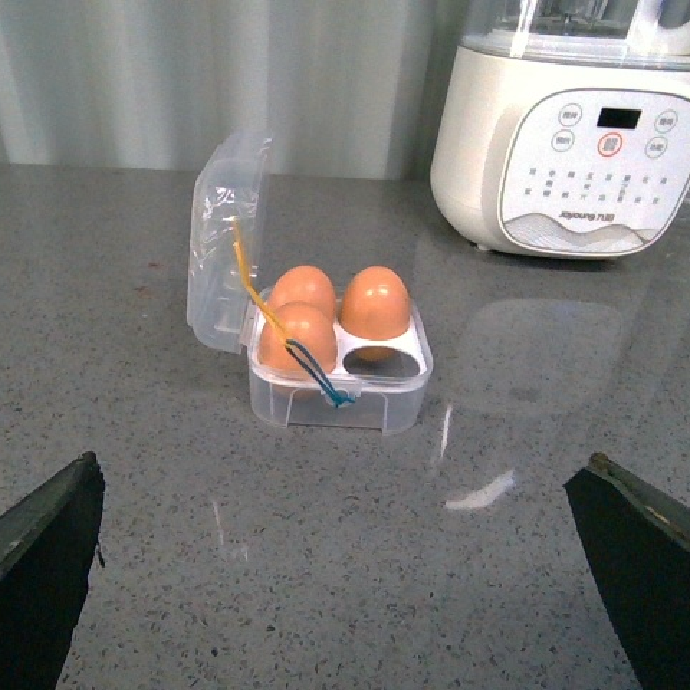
fingertip plane to the box near (387, 388) - 16.6 cm
fingertip-to-box near (387, 388) lateral offset - right 4.3 cm
the egg near (304, 283) fingertip range - 23.5 cm
